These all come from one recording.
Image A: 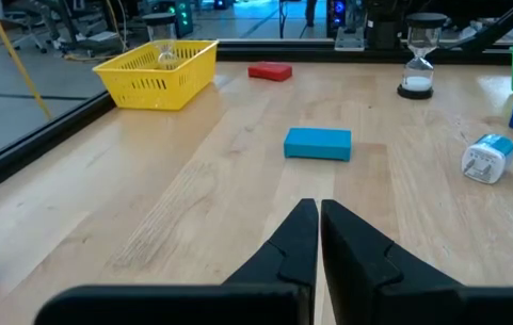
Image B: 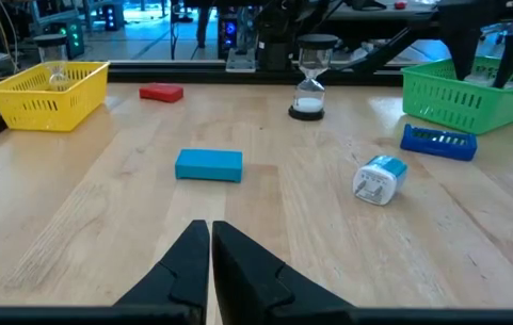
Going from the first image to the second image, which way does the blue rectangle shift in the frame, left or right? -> left
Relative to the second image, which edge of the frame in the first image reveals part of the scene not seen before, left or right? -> left
